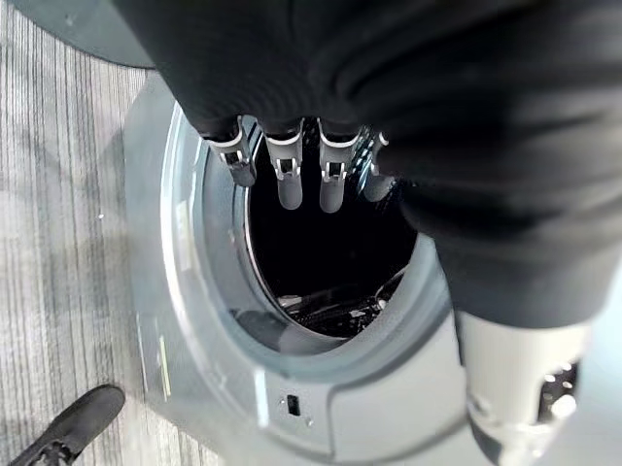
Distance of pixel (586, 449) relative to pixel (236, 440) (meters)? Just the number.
0.312

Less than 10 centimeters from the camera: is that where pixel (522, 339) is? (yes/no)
yes

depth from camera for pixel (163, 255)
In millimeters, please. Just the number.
400

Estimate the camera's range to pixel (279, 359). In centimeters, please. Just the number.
29.0

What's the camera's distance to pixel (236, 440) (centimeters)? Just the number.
33.6

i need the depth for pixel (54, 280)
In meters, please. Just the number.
0.471

